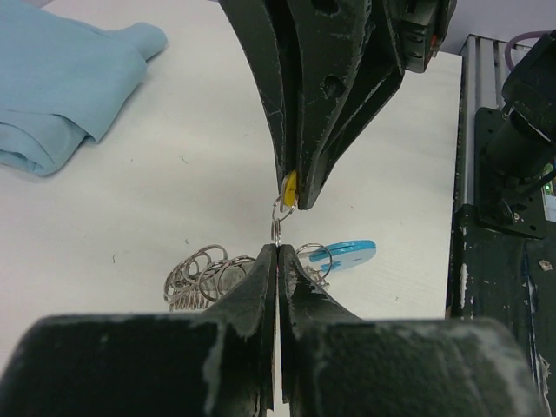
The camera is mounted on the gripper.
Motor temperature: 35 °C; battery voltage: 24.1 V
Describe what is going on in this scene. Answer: Dark gripper fingers reach over a pale tabletop, with a second set of black fingers coming down from above around a small yellow item. Thin metal rings and a shiny blue piece are visible near the middle, and a folded light blue item lies at the upper left. Dark equipment and a metal rail are on the right.
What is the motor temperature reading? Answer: The motor temperature reading is 35 °C.
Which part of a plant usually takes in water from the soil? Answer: The roots usually take in water from the soil.
I'd like to know the distance between the point at x=473, y=148 and the point at x=440, y=138. Measure in inches. Answer: 1.6 in
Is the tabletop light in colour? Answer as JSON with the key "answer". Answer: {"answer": "yes"}
Of the two, the point at x=44, y=109 and the spot @ x=289, y=186, which is closest to the camera? Answer: the spot @ x=289, y=186
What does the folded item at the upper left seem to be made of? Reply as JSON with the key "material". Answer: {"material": "fabric"}
